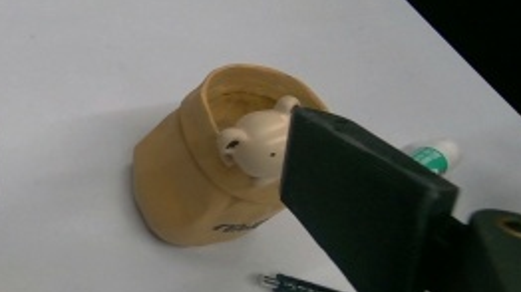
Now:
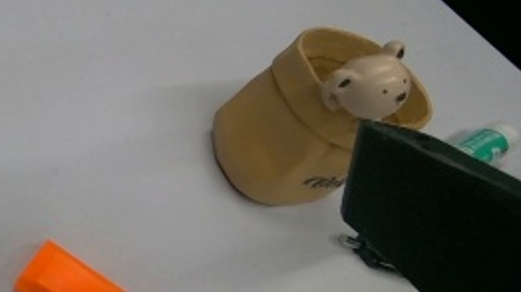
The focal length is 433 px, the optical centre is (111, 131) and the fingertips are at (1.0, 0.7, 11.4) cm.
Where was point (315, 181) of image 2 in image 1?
[225, 227]
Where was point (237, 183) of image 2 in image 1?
[152, 225]
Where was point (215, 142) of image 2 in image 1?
[133, 179]
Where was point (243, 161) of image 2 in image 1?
[157, 204]
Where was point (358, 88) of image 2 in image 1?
[247, 149]
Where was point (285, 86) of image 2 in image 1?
[188, 133]
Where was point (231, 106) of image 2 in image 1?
[145, 144]
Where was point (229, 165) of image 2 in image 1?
[145, 205]
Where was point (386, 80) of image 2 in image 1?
[276, 140]
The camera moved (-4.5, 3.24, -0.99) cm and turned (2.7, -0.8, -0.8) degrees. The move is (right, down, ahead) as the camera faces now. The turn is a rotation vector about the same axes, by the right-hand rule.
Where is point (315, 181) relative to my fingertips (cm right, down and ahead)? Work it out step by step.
Match in image 1: (225, 227)
Lens distortion: small
Without the rotation = (225, 227) rotated by (-2.7, 0.8, 0.8) degrees = (231, 251)
Shift in x = 231 - 315 = -84 px
Pixels from centre = 231 - 111 = 120 px
Depth = (focal length × move right - pixels from centre × move ahead) / shift = (433 × (-4.5) - 120 × (-0.99)) / (-84) = (-1948.5 - (-118.8)) / (-84) = -1829.7 / (-84) = 21.8 cm
Right of the camera = (x - centre x) × depth / focal length = (315 - 111) × 21.8 / 433 = 10.3 cm
Down from the camera = (y - centre y) × depth / focal length = (181 - 131) × 21.8 / 433 = 2.5 cm
From the fingertips = (right, down, depth) - fingertips = (10.3, 2.5, 21.8) - (1.0, 0.7, 11.4) = (9.3, 1.8, 10.4) cm
Between the fingers? no
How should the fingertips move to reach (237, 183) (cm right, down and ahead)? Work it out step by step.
Match in image 1: (152, 225)
Lens distortion: small
Without the rotation = (152, 225) rotated by (-2.7, 0.8, 0.8) degrees = (157, 247)
Shift in x = 157 - 237 = -80 px
Pixels from centre = 157 - 111 = 46 px
Depth = (focal length × move right - pixels from centre × move ahead) / shift = (433 × (-4.5) - 46 × (-0.99)) / (-80) = (-1948.5 - (-45.54)) / (-80) = -1902.96 / (-80) = 23.8 cm
Right of the camera = (x - centre x) × depth / focal length = (237 - 111) × 23.8 / 433 = 6.9 cm
Down from the camera = (y - centre y) × depth / focal length = (183 - 131) × 23.8 / 433 = 2.9 cm
From the fingertips = (right, down, depth) - fingertips = (6.9, 2.9, 23.8) - (1.0, 0.7, 11.4) = (5.9, 2.2, 12.4) cm
Between the fingers? no
